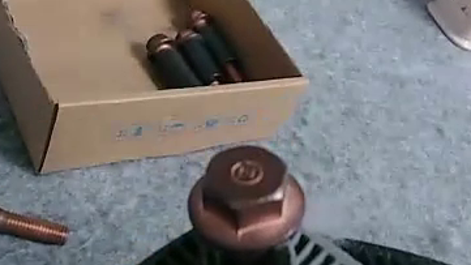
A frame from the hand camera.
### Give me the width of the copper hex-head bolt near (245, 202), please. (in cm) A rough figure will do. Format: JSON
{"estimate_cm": 2}

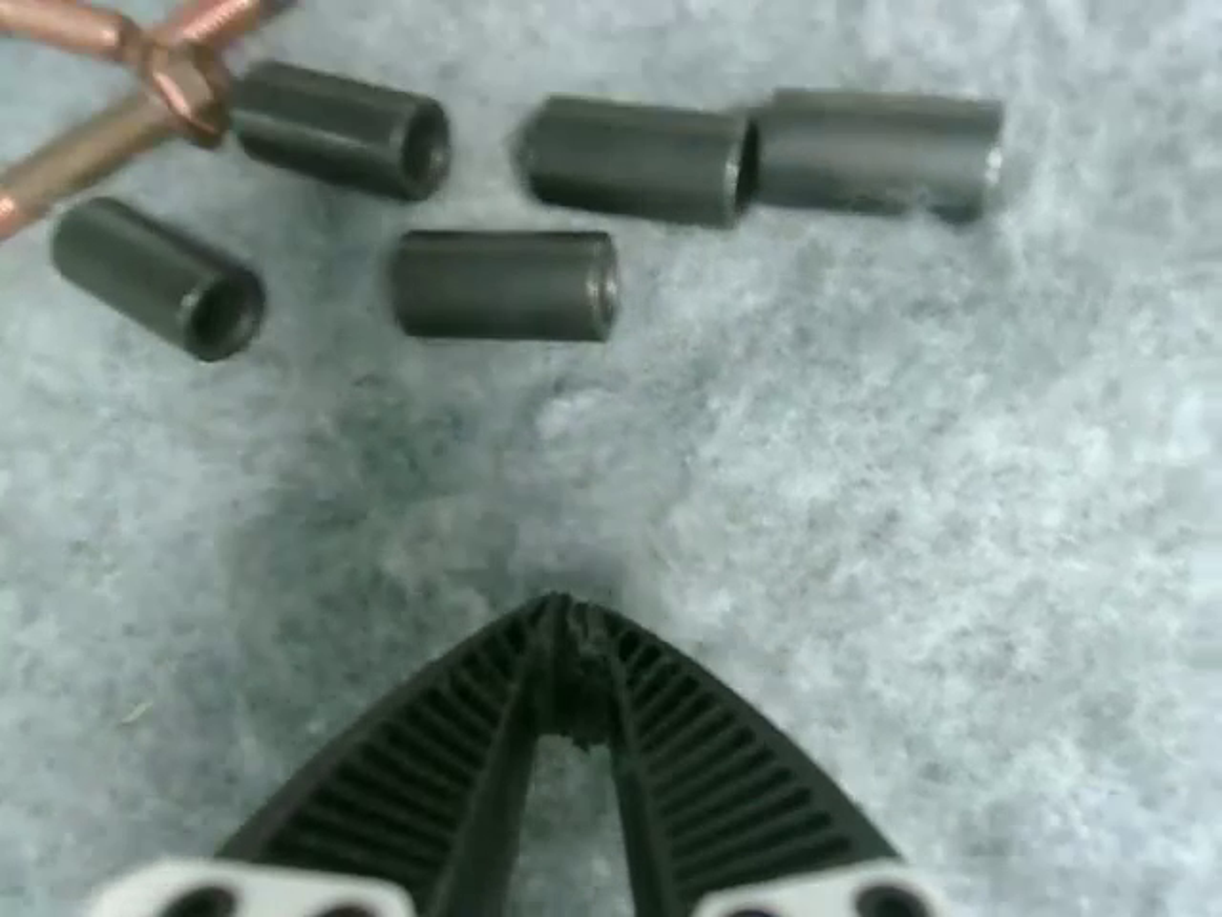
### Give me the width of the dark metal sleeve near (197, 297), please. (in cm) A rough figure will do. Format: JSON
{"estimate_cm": 2}

